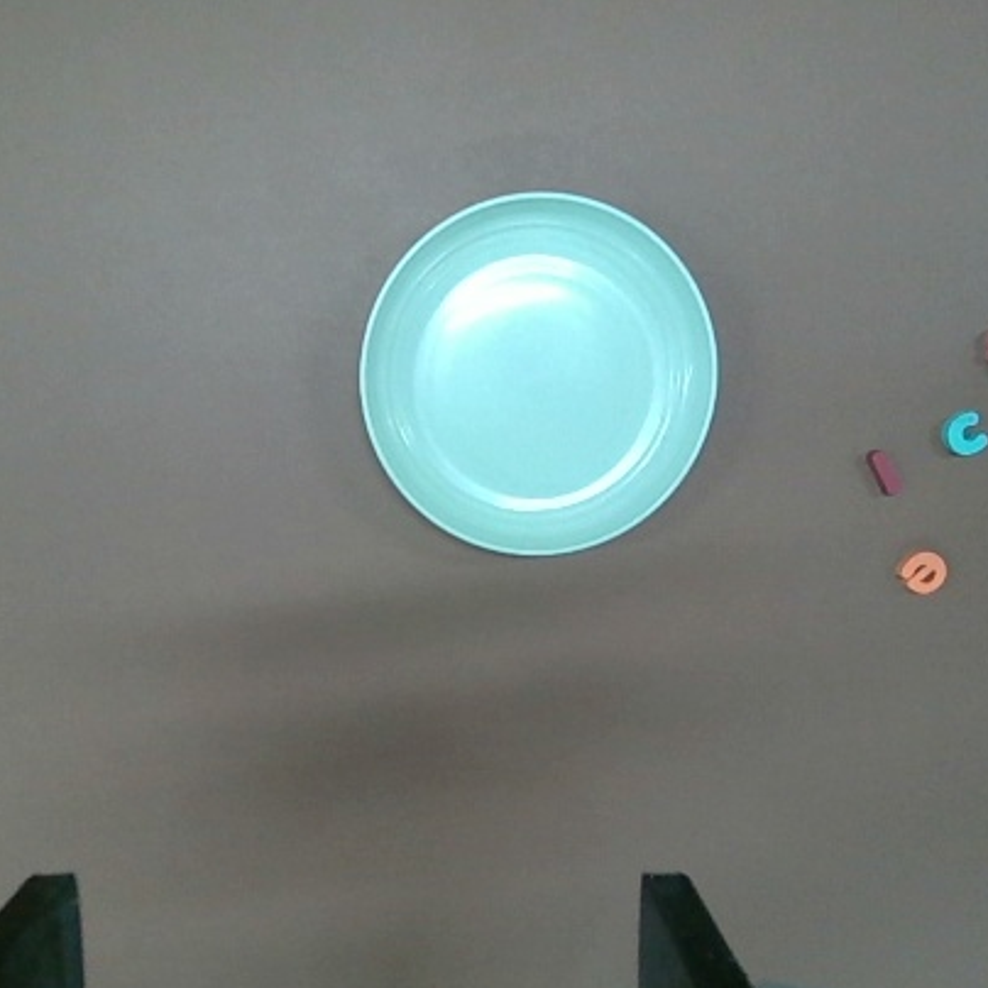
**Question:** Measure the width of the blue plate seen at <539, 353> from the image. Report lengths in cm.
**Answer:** About 19.6 cm.

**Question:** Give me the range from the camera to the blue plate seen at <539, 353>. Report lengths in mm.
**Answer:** About 537 mm.

